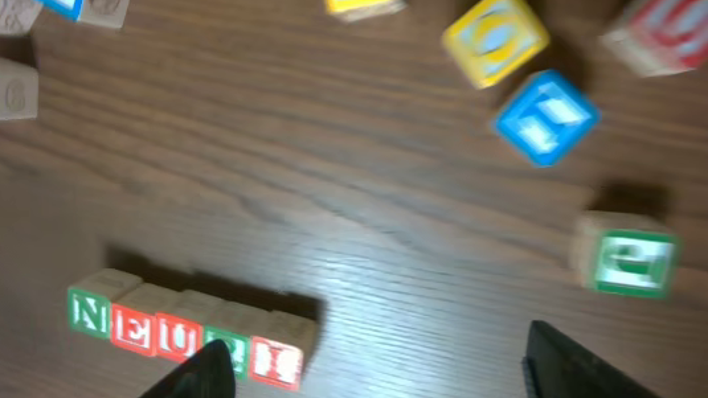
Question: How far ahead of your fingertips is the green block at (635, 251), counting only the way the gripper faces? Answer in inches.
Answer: 3.6 inches.

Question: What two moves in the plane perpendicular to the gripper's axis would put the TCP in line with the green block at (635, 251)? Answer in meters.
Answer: Right: 0.119 meters, down: 0.024 meters.

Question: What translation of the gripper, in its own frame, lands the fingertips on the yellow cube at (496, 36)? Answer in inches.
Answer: Right: 2.1 inches, up: 2.5 inches, forward: 4.6 inches.

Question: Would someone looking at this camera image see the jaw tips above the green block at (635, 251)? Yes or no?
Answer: No.

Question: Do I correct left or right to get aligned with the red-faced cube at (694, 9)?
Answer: Right.

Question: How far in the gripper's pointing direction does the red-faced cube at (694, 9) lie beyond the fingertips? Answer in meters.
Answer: 0.106 meters.

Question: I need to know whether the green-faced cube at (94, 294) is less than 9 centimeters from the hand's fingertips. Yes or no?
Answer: No.

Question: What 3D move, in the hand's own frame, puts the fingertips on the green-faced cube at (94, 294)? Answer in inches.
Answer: Left: 6.5 inches, down: 3.3 inches, forward: 5.5 inches.

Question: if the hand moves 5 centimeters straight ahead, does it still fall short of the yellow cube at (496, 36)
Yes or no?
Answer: Yes.

